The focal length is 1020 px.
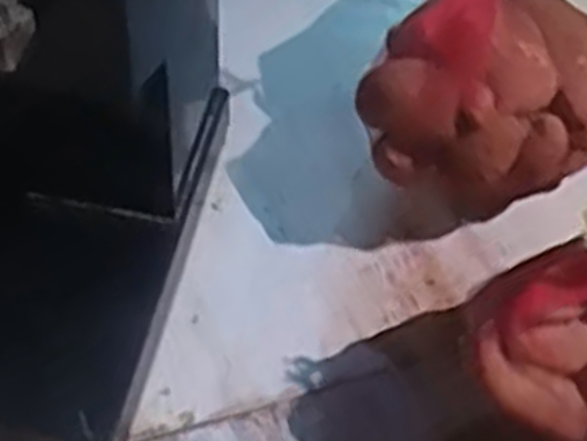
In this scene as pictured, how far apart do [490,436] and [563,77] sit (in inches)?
10.39

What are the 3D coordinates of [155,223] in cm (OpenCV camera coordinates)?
(-11.0, 0.3, 81.0)

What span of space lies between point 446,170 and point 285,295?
19.0cm

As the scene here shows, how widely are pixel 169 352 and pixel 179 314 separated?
3.4 cm

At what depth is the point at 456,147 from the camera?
2.338ft

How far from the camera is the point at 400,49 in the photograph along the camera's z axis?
0.726m

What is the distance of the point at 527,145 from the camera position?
72.1cm

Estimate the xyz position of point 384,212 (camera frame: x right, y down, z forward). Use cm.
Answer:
(7.9, -0.8, 91.2)

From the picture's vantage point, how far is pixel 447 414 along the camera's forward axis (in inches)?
30.99

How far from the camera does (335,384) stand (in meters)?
0.808

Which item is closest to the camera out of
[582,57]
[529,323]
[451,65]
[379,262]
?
[529,323]

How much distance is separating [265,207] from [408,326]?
167 millimetres

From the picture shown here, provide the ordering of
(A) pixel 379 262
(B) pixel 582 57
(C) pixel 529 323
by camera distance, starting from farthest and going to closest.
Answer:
(A) pixel 379 262
(B) pixel 582 57
(C) pixel 529 323

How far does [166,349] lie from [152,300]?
0.079m

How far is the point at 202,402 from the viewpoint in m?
0.791

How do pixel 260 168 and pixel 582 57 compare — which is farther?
pixel 260 168

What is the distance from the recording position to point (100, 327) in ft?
2.383

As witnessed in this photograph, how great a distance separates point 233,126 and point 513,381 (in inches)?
17.49

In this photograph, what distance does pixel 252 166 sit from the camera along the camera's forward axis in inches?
37.57

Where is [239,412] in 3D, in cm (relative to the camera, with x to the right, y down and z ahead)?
(-4.2, 14.3, 78.8)

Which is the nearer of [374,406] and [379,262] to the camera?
[374,406]

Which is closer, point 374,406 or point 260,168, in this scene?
point 374,406

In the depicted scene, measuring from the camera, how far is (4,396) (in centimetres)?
71.0
